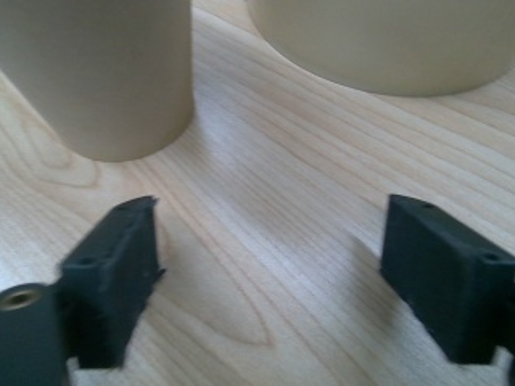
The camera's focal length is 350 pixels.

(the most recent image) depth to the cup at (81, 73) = 0.086 metres
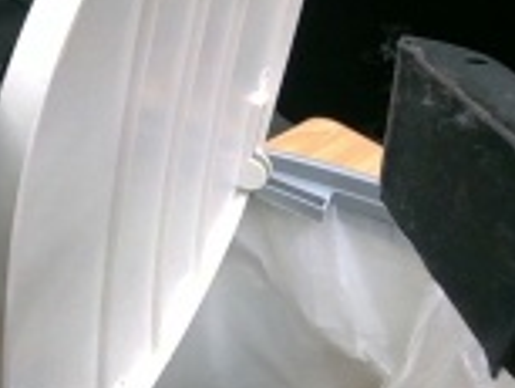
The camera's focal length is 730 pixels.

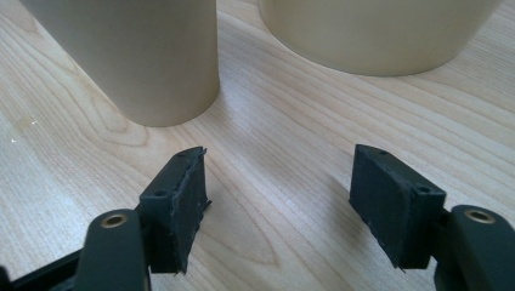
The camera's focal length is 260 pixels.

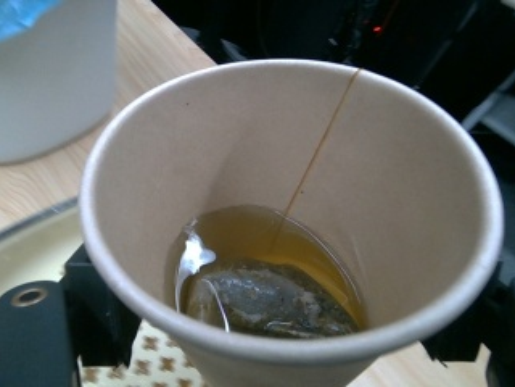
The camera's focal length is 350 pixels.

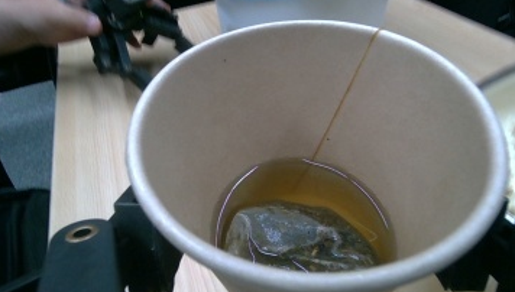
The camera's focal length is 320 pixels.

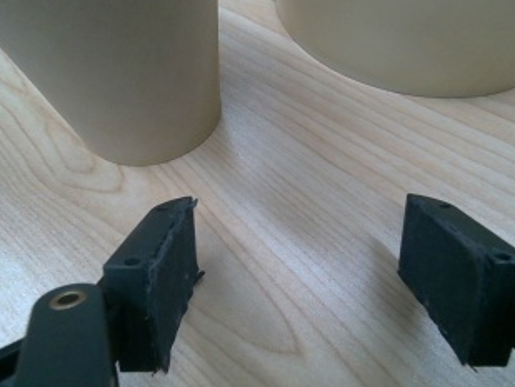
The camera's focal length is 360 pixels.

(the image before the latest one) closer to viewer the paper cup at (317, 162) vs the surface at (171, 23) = the paper cup at (317, 162)
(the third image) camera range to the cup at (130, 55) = 0.086 metres
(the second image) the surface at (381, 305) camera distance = 0.280 metres
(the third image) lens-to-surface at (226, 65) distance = 0.148 metres
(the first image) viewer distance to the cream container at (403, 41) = 0.124 metres
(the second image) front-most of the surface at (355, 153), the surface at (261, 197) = the surface at (261, 197)
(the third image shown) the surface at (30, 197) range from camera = 0.107 metres
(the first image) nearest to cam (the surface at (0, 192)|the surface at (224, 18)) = the surface at (0, 192)
